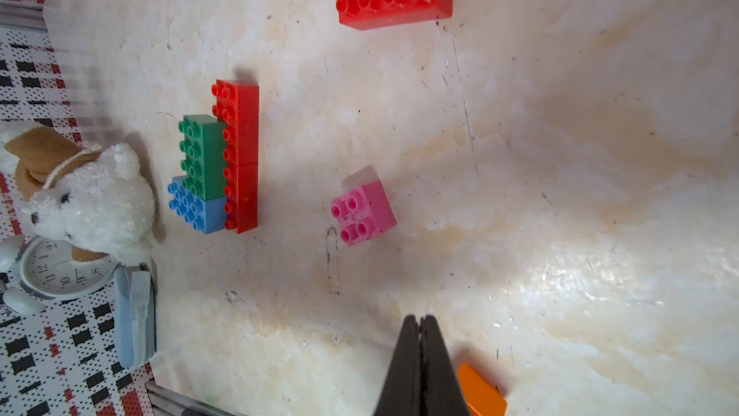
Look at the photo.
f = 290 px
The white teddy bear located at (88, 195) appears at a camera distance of 35.6 cm.
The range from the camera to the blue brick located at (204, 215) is 26.0 cm.
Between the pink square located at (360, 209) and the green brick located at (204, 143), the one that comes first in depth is the pink square.
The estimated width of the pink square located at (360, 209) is 3.7 cm.
